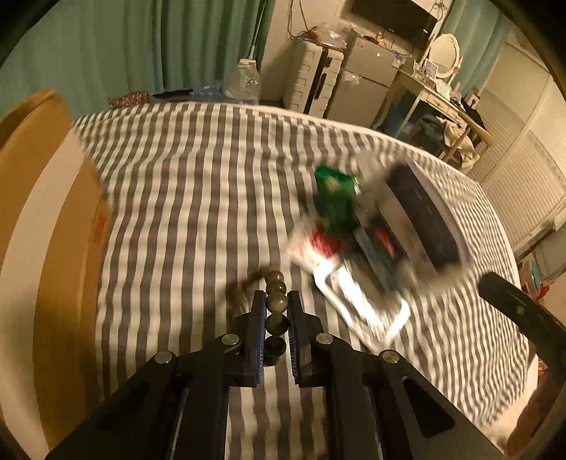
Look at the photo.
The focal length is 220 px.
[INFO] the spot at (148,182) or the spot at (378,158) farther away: The spot at (378,158).
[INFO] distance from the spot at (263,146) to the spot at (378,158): 0.167m.
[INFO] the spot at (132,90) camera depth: 1.051m.
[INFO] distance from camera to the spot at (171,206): 0.192m.
